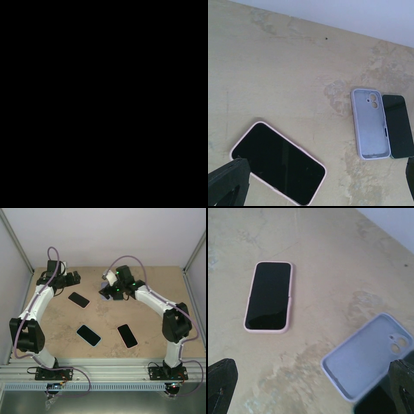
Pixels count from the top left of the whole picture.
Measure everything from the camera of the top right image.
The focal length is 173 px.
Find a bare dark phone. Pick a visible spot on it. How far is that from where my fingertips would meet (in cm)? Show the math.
Where the fingertips would meet: at (327, 166), depth: about 9.5 cm
Bare dark phone: at (398, 125), depth: about 39.4 cm
Forward = object depth - fingertip depth = 39.4 - 9.5 = 29.9 cm
Right of the fingertips: about 16.7 cm
Down from the fingertips: about 1.1 cm
Total distance = sqrt(forward^2 + right^2 + down^2) = sqrt(29.9^2 + 16.7^2 + 1.1^2) = 34.3 cm
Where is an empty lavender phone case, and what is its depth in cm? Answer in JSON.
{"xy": [369, 123], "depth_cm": 37.2}
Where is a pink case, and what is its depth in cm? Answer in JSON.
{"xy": [325, 171], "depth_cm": 30.0}
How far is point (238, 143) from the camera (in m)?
0.263
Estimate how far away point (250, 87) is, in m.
0.306
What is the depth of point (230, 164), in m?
0.081
